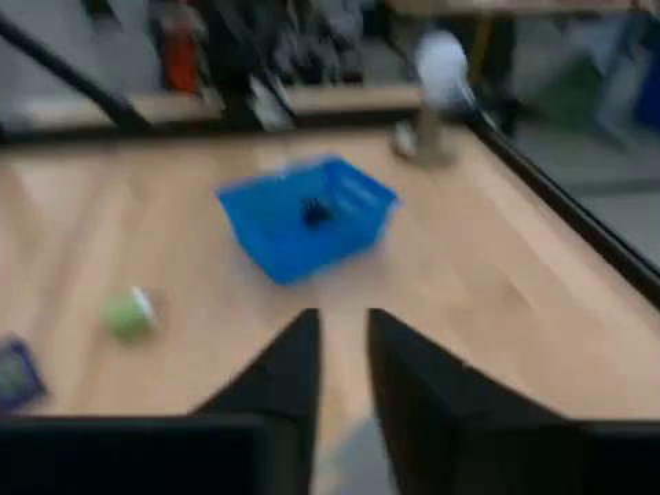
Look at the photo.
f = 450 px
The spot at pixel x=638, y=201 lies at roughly 211.4 cm from the camera.
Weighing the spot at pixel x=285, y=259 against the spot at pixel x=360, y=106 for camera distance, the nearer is the spot at pixel x=285, y=259.
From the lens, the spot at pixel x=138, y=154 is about 62.0 cm away.
